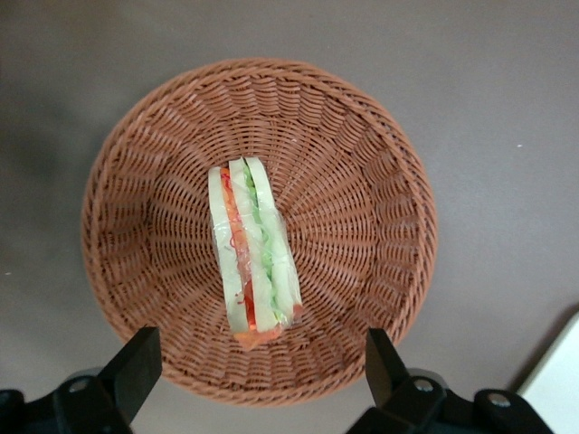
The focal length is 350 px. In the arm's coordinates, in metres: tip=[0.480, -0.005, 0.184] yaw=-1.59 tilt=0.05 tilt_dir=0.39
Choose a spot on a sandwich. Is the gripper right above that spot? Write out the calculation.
Sandwich: at (253, 255)
Where the gripper would land: (274, 289)
Error right in the image ≈ -0.015 m
Error up in the image ≈ 0.019 m
Image right, in the arm's axes = (cos(yaw), sin(yaw)) = (cos(-1.59), sin(-1.59)) = (-0.019, -1.000)
Image up, in the arm's axes = (-sin(yaw), cos(yaw)) = (1.000, -0.019)
Move = error right × image right + error up × image up = -0.015 × (-0.019, -1.000) + 0.019 × (1.000, -0.019) = (0.019, 0.015) m
New position = tip + move = (0.480, -0.005) + (0.019, 0.015) = (0.499, 0.010) m
Distance to move = √(0.019² + 0.015²) = 0.024 m
Lined up (within 0.02 m)? 0.024 ≥ 0.02, so no
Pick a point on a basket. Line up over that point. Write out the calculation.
Basket: at (362, 180)
Where the gripper would land: (274, 289)
Error right in the image ≈ 0.074 m
Error up in the image ≈ 0.069 m
Image right, in the arm's axes = (cos(yaw), sin(yaw)) = (cos(-1.59), sin(-1.59)) = (-0.019, -1.000)
Image up, in the arm's axes = (-sin(yaw), cos(yaw)) = (1.000, -0.019)
Move = error right × image right + error up × image up = 0.074 × (-0.019, -1.000) + 0.069 × (1.000, -0.019) = (0.068, -0.075) m
New position = tip + move = (0.480, -0.005) + (0.068, -0.075) = (0.548, -0.080) m
Distance to move = √(0.068² + (-0.075)²) = 0.101 m
Lined up before the move (within 0.02 m)? 0.101 ≥ 0.02, so no
